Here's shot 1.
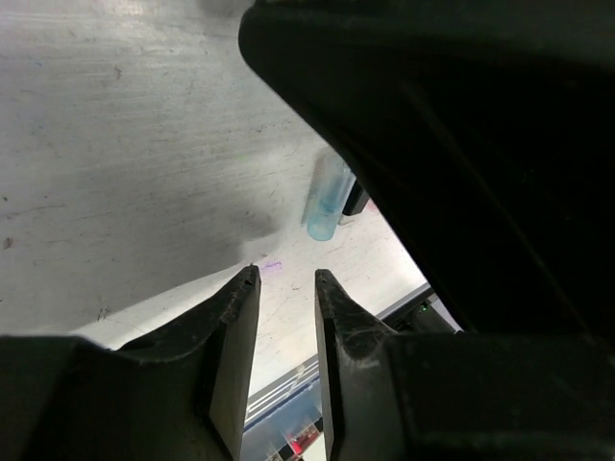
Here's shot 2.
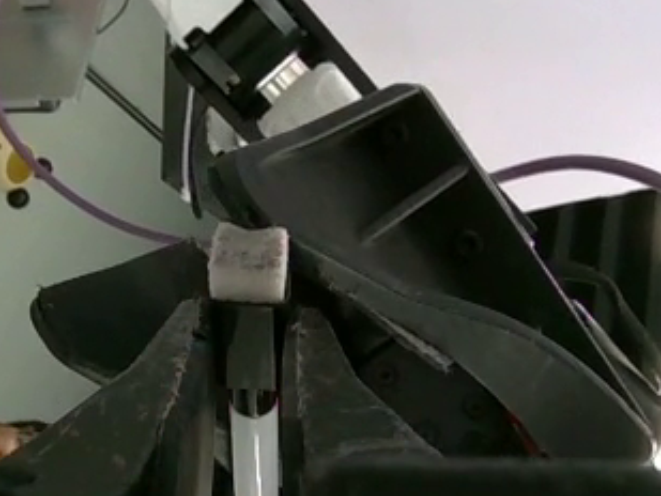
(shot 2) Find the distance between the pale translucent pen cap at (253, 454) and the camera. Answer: approximately 16.8cm
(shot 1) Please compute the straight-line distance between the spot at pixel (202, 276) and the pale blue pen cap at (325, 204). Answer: approximately 5.6cm
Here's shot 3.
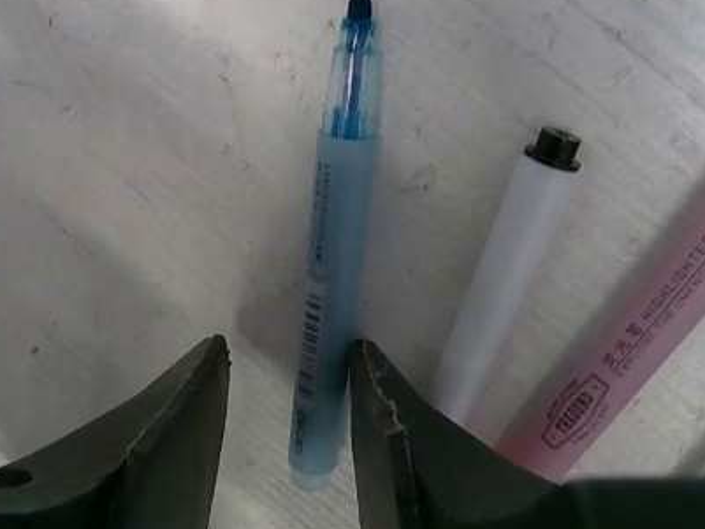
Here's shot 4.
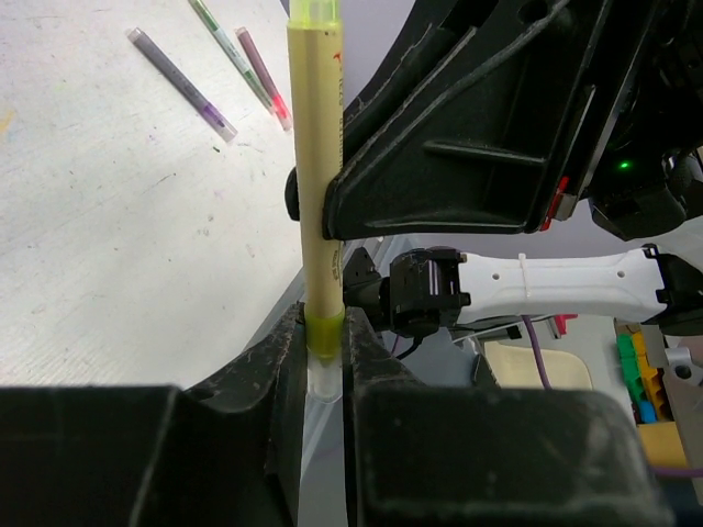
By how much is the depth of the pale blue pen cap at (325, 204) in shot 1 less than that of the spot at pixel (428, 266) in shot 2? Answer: 2.8cm
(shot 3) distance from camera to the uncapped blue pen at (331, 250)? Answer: approximately 13.7cm
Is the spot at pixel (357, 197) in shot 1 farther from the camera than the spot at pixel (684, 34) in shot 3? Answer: yes
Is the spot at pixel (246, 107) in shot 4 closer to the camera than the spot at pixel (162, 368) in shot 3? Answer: no
